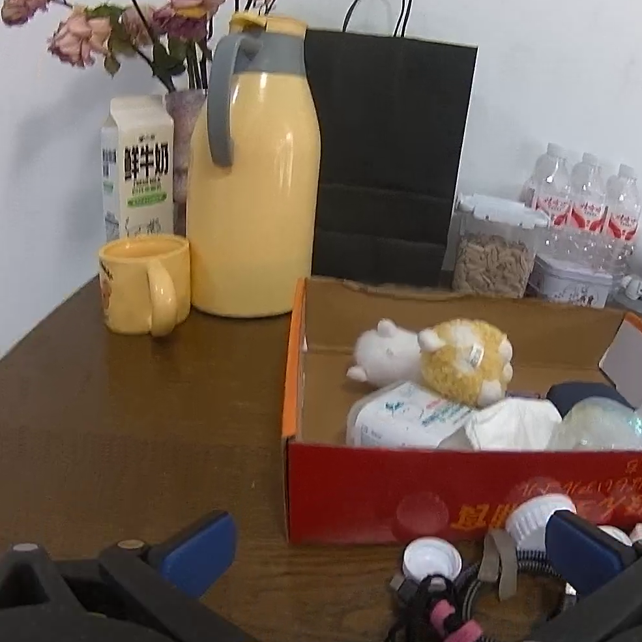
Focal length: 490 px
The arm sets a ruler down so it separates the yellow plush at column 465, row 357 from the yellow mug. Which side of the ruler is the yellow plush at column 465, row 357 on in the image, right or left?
right
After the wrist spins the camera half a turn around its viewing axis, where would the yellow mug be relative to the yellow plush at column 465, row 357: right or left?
right
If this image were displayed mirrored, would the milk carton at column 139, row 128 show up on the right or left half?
right
